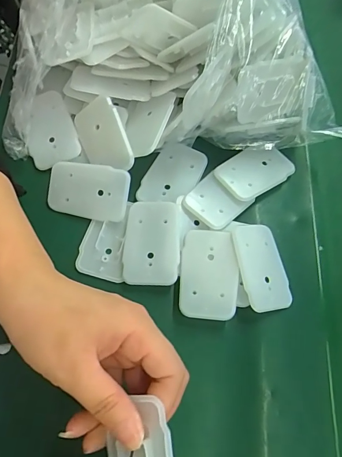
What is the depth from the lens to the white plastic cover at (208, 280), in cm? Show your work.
Edges: (212, 230), (206, 319)
Actual size across the line of sight ≈ 6.8 cm
Apparent size = √((212 - 206)² + (319 - 230)²) = 89 px
Focal length ≈ 360 px
Depth = focal length × actual size / apparent size = 360 × 6.8 / 89 = 27.5 cm
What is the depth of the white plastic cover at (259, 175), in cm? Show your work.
Edges: (226, 190), (283, 155)
Actual size across the line of sight ≈ 5.8 cm
Apparent size = √((283 - 226)² + (190 - 155)²) = 67 px
Depth = focal length × actual size / apparent size = 360 × 5.8 / 67 = 31.2 cm
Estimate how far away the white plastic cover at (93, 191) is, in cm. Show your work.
Edges: (49, 184), (128, 197)
Actual size across the line of sight ≈ 6.7 cm
Apparent size = √((128 - 49)² + (197 - 184)²) = 80 px
Depth = focal length × actual size / apparent size = 360 × 6.7 / 80 = 30.1 cm
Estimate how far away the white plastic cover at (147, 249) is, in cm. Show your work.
Edges: (151, 202), (151, 285)
Actual size across the line of sight ≈ 6.7 cm
Apparent size = 285 - 202 = 83 px
Depth = focal length × actual size / apparent size = 360 × 6.7 / 83 = 29.1 cm
